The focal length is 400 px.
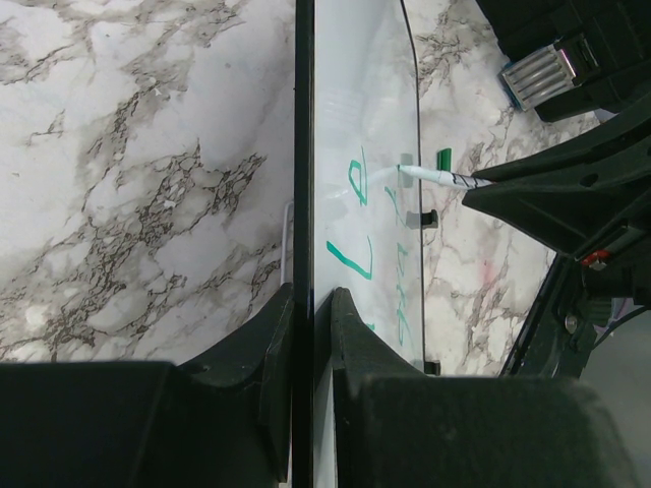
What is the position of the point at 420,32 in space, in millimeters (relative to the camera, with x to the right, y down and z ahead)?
(109, -255, 464)

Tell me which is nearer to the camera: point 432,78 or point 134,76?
point 134,76

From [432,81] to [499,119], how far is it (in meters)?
0.129

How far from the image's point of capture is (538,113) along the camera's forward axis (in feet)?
1.909

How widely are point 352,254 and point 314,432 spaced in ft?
0.252

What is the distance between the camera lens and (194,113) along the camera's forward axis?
12.34 inches

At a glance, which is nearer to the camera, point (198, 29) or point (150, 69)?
point (150, 69)

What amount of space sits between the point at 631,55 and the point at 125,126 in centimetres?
53.9

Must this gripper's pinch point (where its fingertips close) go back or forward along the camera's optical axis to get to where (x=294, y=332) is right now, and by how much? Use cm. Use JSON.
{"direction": "back", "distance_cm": 2.7}

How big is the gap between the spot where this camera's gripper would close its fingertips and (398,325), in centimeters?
13.4

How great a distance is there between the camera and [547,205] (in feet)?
0.814

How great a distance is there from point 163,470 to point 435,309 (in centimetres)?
42.3

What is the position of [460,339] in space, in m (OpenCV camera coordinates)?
(0.151, 0.103, 0.453)

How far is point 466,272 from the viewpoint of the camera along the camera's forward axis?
46.8cm

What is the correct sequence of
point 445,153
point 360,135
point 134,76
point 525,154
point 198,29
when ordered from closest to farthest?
point 360,135 → point 134,76 → point 198,29 → point 445,153 → point 525,154

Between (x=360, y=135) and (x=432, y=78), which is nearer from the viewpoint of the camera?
(x=360, y=135)

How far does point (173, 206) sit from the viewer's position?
29.9 centimetres

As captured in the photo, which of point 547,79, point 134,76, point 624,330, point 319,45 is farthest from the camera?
point 624,330

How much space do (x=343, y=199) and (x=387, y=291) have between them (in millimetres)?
91

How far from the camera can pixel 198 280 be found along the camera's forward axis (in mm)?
305

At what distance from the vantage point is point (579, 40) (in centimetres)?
46.5

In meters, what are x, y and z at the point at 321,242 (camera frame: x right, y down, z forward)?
(-0.002, -0.002, 0.137)

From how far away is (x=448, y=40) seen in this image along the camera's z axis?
490 millimetres

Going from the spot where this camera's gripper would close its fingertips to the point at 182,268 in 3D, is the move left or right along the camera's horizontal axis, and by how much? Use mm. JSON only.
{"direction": "left", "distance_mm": 103}

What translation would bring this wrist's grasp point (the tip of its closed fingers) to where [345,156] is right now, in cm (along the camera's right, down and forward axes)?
(1.4, -5.8, 1.9)

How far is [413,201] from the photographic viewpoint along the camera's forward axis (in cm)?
35.7

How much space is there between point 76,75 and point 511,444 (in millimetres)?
335
